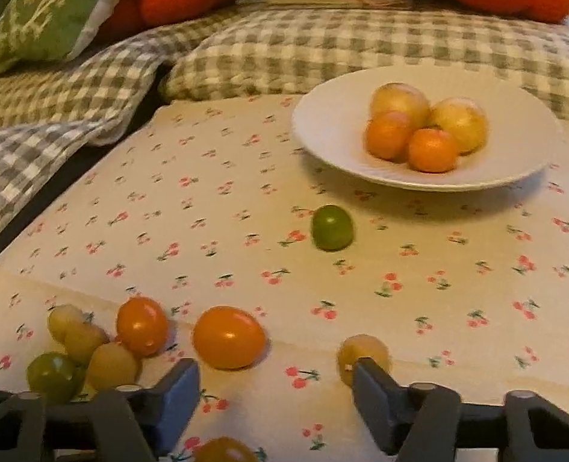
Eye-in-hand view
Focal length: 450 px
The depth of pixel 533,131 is 12.2 in.
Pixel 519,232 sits 10.8 in from the camera.
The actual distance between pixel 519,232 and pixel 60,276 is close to 13.1 in.
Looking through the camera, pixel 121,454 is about 2.6 in away.
